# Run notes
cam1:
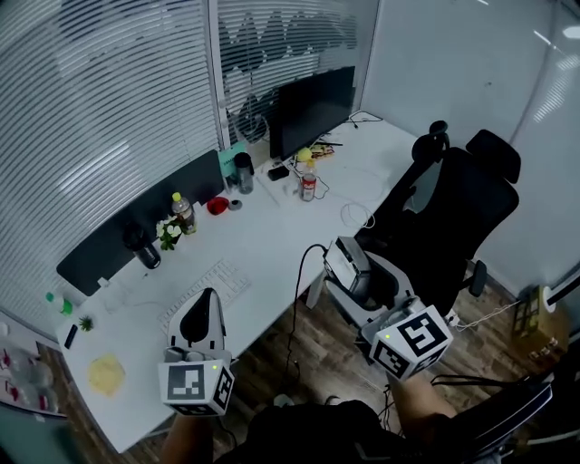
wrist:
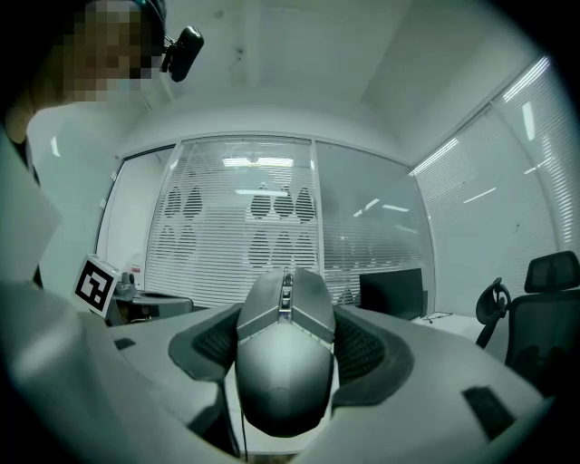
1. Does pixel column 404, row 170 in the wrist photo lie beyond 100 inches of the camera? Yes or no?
No
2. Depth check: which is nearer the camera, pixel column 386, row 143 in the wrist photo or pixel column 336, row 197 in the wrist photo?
Pixel column 336, row 197 in the wrist photo
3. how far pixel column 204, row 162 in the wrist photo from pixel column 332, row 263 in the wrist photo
About 50 inches
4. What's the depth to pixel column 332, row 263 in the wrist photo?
About 35 inches
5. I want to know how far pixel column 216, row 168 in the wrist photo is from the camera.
About 37 inches
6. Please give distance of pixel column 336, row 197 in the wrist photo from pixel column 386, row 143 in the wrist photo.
About 43 inches
